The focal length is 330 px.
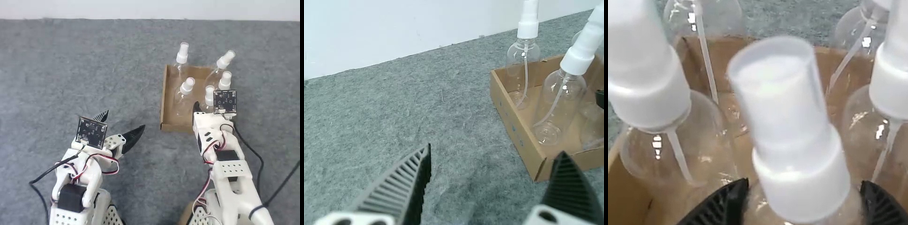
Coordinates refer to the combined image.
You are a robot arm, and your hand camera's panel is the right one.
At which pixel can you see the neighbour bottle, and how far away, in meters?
(649, 96), 0.106 meters

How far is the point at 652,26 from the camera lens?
0.309 ft

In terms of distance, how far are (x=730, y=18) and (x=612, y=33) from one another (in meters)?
0.12

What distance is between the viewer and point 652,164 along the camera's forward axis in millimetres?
134

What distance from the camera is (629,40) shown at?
0.298ft

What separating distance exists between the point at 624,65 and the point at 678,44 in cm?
11.1

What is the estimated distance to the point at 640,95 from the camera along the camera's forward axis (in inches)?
4.13

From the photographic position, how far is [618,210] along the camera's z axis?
0.621 feet

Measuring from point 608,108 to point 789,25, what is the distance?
0.18 metres

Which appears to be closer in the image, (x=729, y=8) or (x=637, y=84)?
(x=637, y=84)

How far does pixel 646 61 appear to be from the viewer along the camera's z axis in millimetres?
98

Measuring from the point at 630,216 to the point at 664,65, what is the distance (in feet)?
0.42

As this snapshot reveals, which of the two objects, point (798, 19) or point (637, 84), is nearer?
point (637, 84)

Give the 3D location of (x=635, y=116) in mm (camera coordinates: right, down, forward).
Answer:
(-39, 2, 112)

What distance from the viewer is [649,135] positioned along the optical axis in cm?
12.6

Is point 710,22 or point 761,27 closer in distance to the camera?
point 710,22

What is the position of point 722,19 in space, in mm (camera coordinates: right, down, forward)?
(-20, -54, 197)

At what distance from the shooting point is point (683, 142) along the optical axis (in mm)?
133
